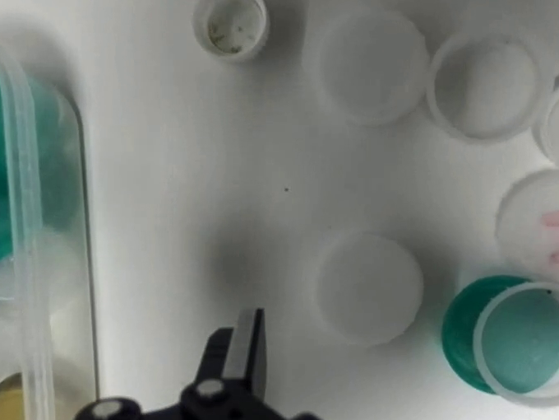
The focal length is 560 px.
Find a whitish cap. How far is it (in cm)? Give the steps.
Position in the image: (369, 289)
Endpoints: (356, 345), (379, 234)
Size in pixels = √((379 - 356)² + (345 - 234)²) = 113 px
True size ≈ 4.0 cm
Distance from the camera = focal length × true size / size in pixels = 560 × 4.0 / 113 = 19.8 cm
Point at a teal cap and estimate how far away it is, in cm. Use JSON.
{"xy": [463, 333], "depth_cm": 19.1}
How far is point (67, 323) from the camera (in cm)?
22.1
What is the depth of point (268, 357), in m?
0.211
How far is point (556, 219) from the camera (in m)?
0.186
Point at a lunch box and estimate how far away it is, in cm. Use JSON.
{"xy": [26, 239], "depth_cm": 17.6}
